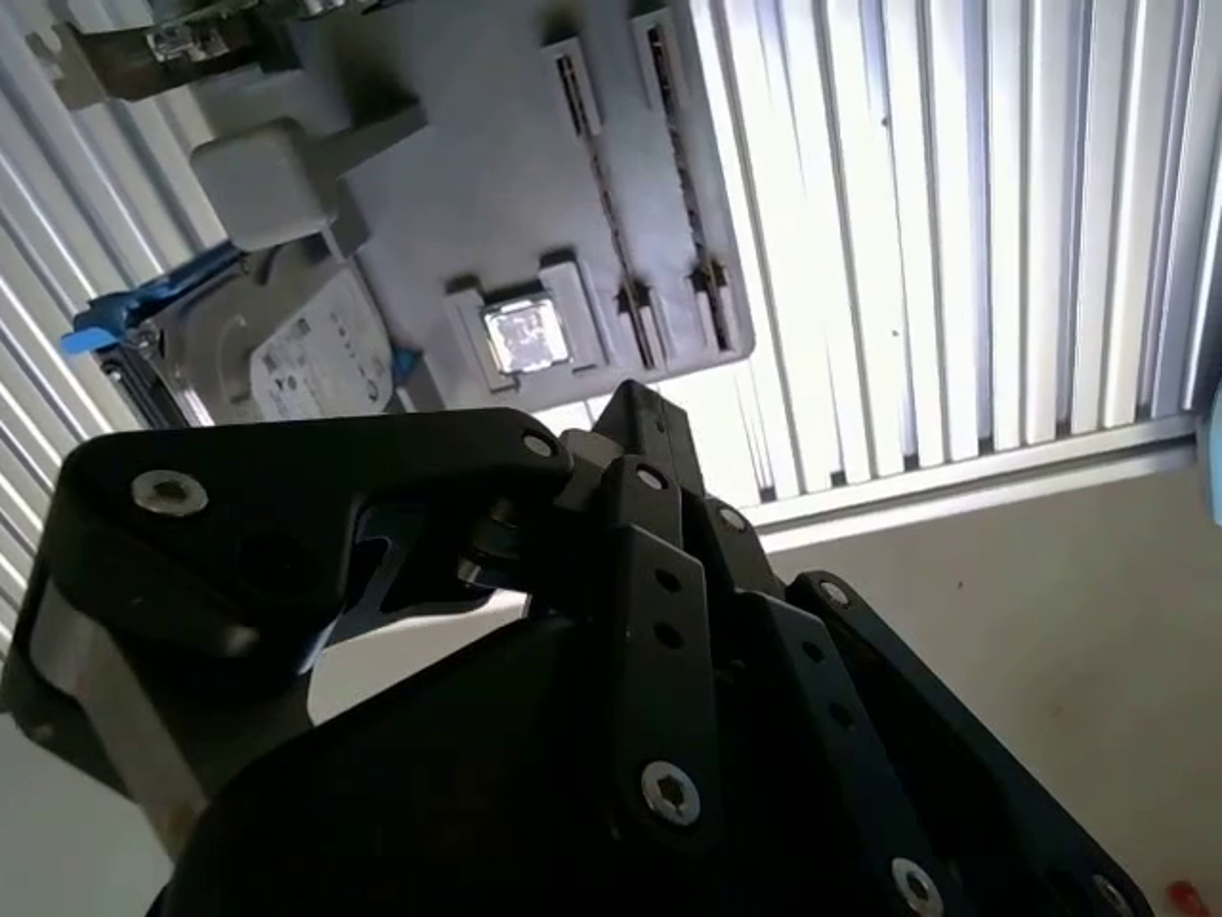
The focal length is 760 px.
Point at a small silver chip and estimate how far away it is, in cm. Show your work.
Position in the image: (527, 342)
Edges: (489, 345), (562, 327)
Size in the image = √((562 - 489)² + (345 - 327)²) = 75 px
Actual size ≈ 3.6 cm
Depth = focal length × actual size / size in the image = 760 × 3.6 / 75 = 36.5 cm
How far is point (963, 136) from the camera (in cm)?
32.4
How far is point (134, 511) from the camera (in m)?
0.070
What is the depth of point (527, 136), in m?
0.321
